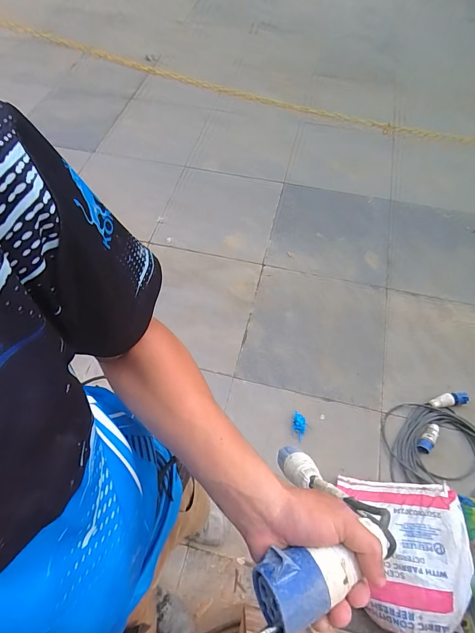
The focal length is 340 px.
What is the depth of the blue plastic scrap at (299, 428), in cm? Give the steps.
Opposite edges: (300, 413), (299, 442)
Physical size ≈ 10.8 cm
Size in pixels = sqrt((300 - 299)^2 + (442 - 413)^2) = 29 px
Depth = focal length * physical size / size in pixels = 340 * 10.8 / 29 = 126.6 cm
